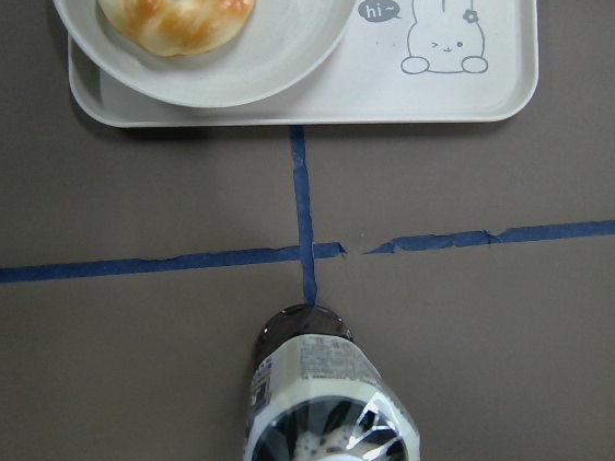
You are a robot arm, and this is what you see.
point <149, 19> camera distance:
0.306 m
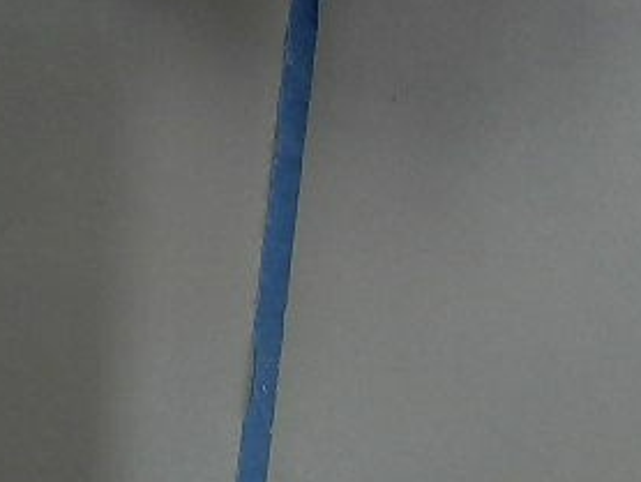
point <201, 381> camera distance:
0.370 m
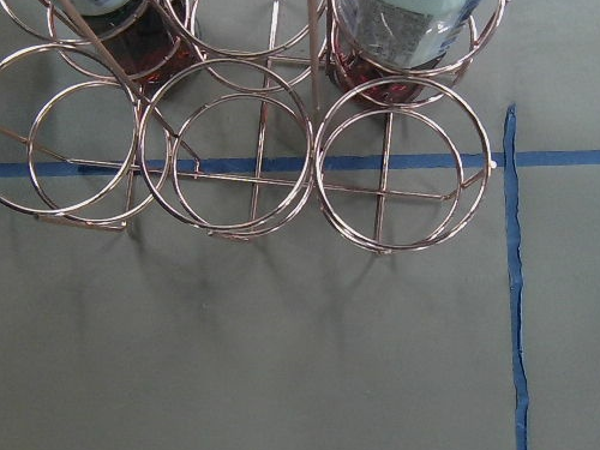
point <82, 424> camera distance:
0.384 m
